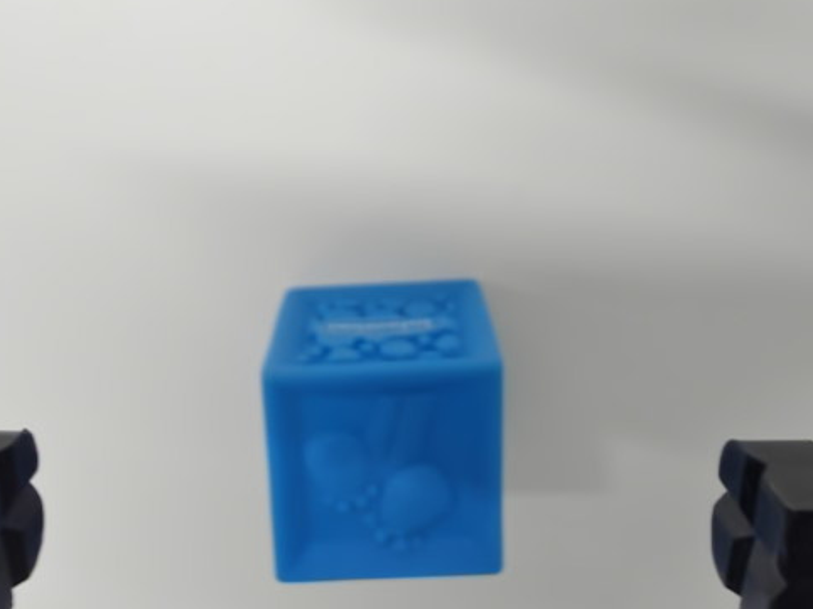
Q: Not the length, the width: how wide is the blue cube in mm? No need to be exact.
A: ~50 mm
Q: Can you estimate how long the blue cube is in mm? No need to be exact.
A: ~71 mm
